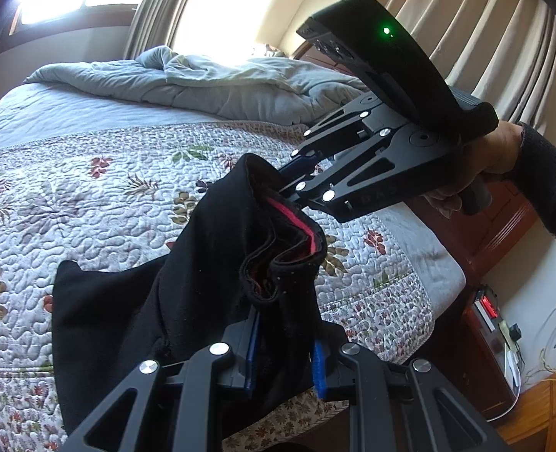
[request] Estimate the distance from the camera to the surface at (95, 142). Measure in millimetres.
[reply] 460
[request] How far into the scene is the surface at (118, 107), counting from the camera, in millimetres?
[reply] 652
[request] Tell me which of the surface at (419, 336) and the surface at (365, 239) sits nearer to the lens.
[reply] surface at (419, 336)
